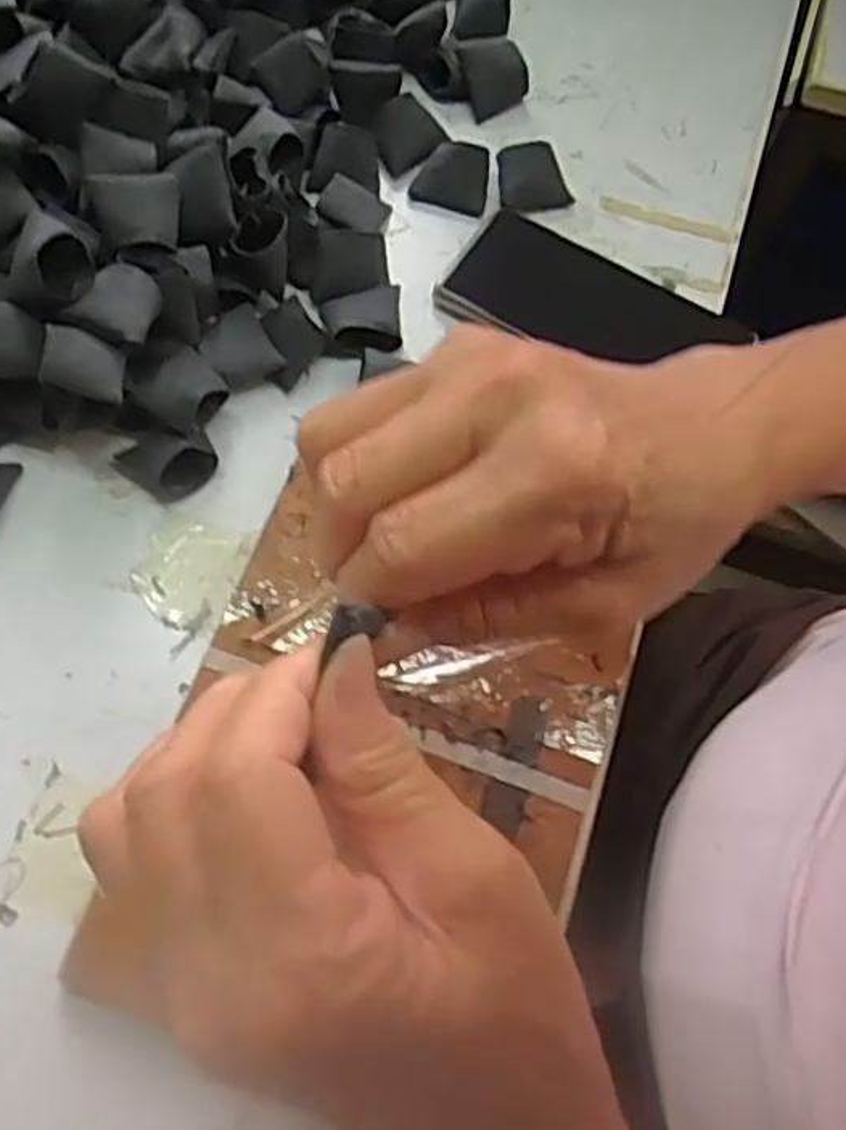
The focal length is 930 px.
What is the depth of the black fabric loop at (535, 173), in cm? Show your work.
Edges: (498, 198), (574, 198)
Physical size ≈ 4.3 cm
Size in the image = 574 − 498 = 76 px
Distance from the camera = focal length × physical size / size in the image = 930 × 4.3 / 76 = 52.6 cm
